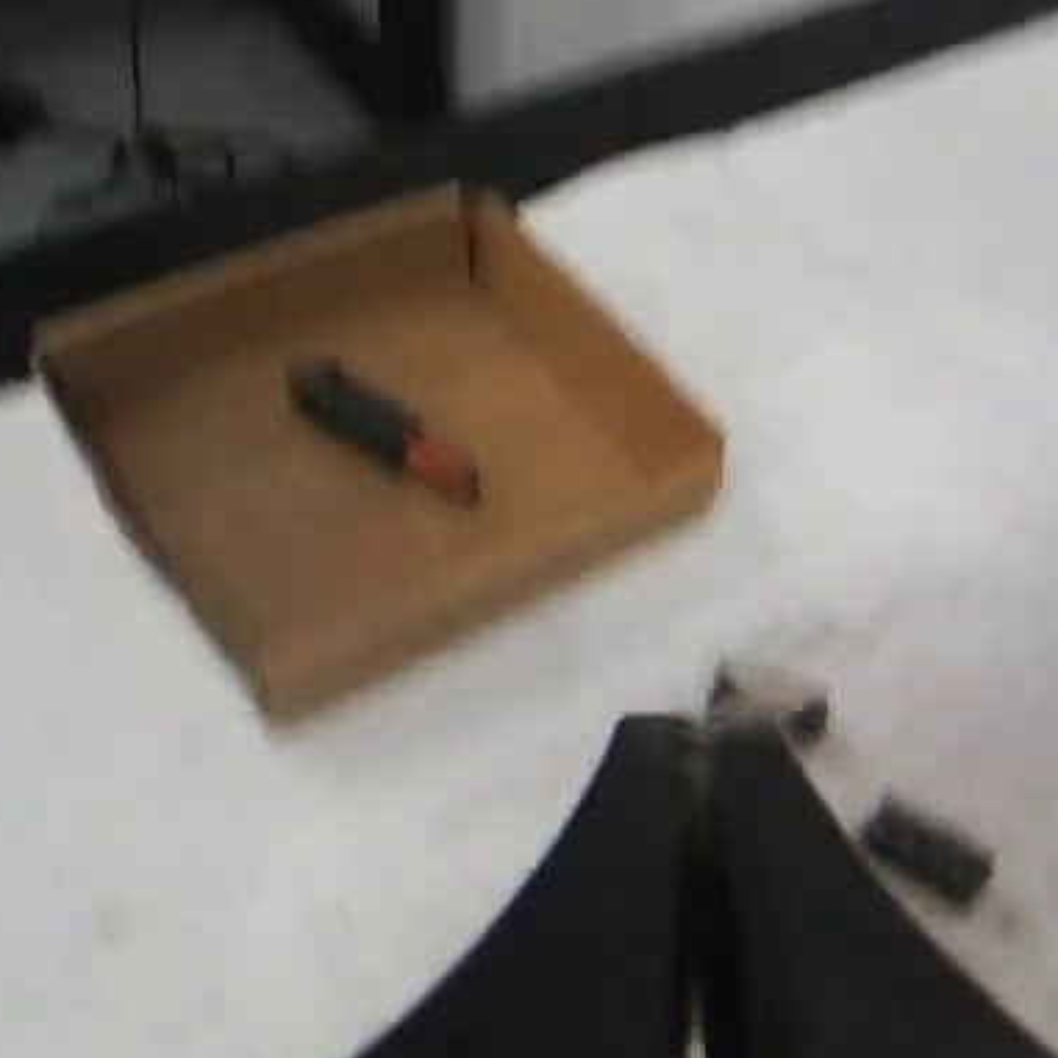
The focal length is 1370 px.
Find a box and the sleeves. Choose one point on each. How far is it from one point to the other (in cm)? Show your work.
Box: at (506, 587), depth ≈ 39.4 cm
Sleeves: at (928, 853), depth ≈ 36.9 cm
Difference in the image plane ≈ 13.5 cm
Depth difference = 39.4 - 36.9 = 2.5 cm
Distance = sqrt(difference in the image plane^2 + depth difference^2) = sqrt(13.5^2 + 2.5^2) = 13.7 cm
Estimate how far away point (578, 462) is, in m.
0.462
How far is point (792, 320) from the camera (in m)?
0.519
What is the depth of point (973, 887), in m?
0.364
